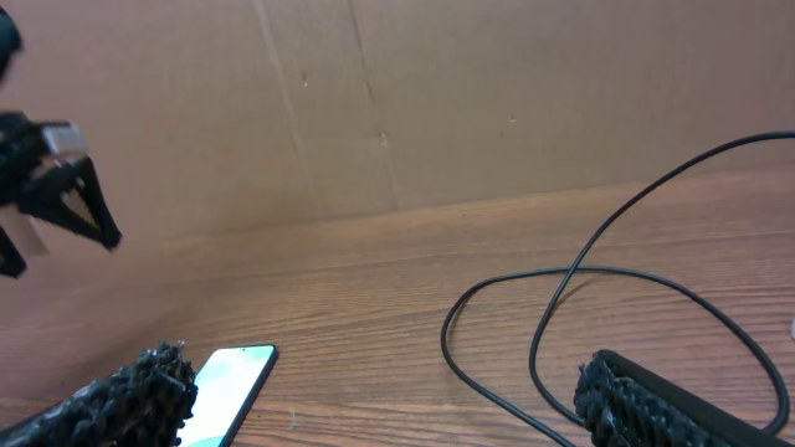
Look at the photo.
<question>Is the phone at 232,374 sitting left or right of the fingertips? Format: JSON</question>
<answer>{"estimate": "left"}</answer>
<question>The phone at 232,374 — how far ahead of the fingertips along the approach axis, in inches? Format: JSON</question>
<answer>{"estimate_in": 8.3}</answer>
